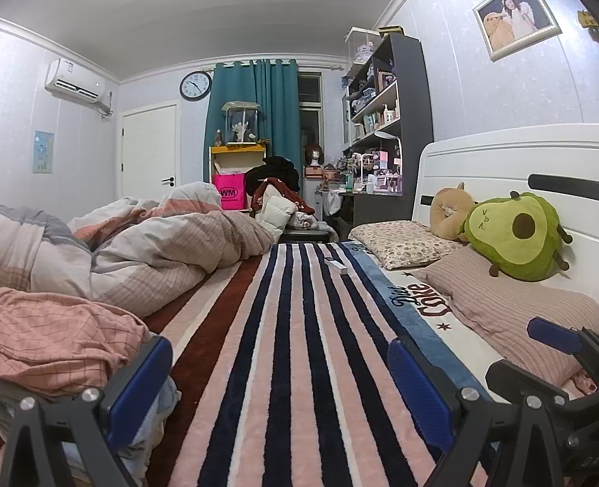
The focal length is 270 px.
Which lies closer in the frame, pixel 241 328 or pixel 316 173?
pixel 241 328

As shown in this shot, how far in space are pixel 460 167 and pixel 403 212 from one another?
54.1cm

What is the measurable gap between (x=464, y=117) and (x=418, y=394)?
5.341ft

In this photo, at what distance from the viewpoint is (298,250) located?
4.255 feet

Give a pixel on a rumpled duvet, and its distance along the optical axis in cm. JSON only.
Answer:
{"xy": [109, 251], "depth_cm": 56.3}

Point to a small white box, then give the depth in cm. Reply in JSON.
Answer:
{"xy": [336, 265], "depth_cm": 101.2}

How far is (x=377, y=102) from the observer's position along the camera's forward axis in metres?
1.85

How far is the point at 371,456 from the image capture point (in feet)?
0.77

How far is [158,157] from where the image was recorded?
288.2cm

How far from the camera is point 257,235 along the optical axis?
113.3 cm

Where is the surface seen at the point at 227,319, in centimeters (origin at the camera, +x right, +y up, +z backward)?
(-17.3, -18.3, -60.1)

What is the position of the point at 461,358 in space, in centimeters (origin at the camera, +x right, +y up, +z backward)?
(33.1, -22.1, -41.9)

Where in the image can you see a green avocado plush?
(515, 234)

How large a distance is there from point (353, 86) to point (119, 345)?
293.0 centimetres

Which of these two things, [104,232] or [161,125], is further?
[161,125]

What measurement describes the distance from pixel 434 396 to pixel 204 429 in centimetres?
32.7

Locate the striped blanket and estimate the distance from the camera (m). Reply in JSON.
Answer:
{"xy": [282, 359], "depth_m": 0.456}

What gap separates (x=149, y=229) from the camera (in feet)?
2.19

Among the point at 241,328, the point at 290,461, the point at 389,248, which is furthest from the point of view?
the point at 389,248

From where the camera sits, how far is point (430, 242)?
1041 mm

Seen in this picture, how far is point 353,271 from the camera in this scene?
986 mm
